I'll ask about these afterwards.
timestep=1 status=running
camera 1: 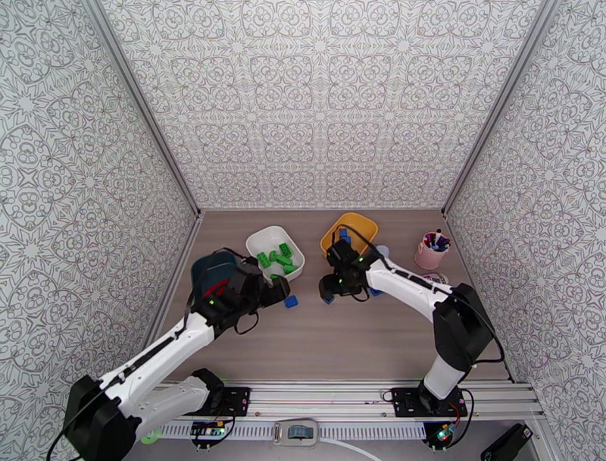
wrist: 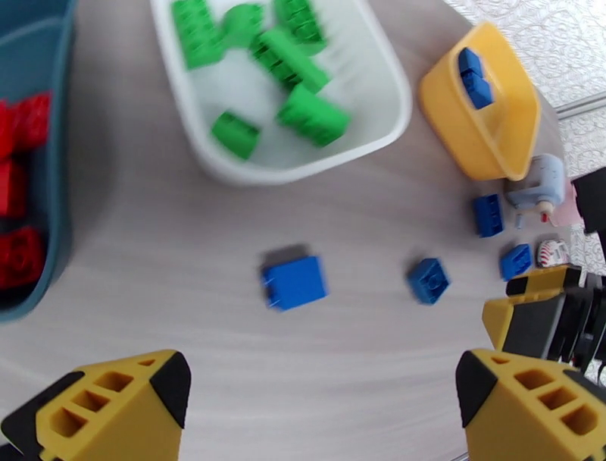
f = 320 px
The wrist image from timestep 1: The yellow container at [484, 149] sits 11.1 inches from the gripper's fingertips.
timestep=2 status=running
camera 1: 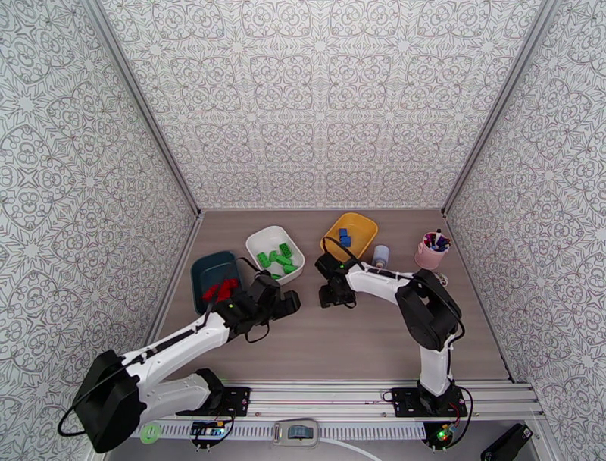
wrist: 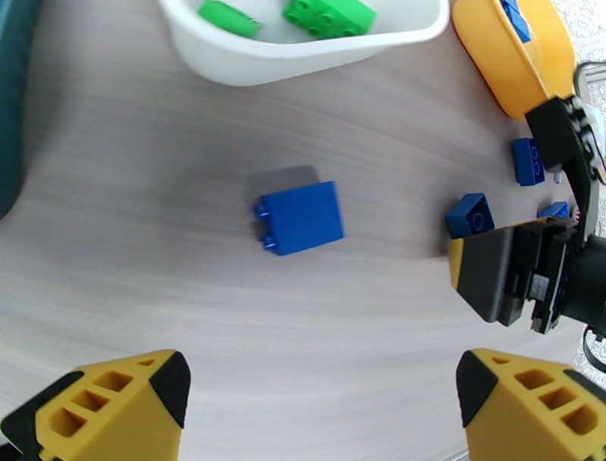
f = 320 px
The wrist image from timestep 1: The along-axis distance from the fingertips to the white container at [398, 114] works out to 7.0 inches.
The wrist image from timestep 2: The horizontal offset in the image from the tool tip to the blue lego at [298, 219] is 0.3 inches to the left.
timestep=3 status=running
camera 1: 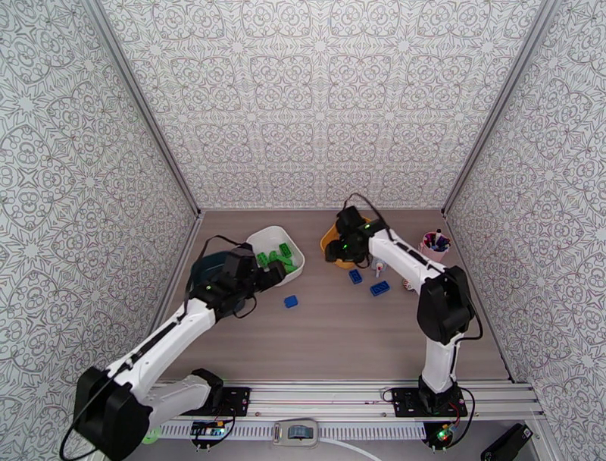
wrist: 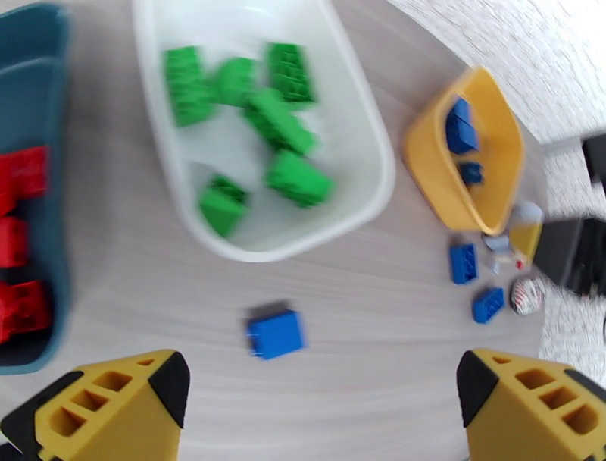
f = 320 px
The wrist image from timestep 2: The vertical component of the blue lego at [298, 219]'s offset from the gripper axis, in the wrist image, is 0.5 inches up.
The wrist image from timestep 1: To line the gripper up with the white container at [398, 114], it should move 2.5 inches to the right and 2.2 inches up.
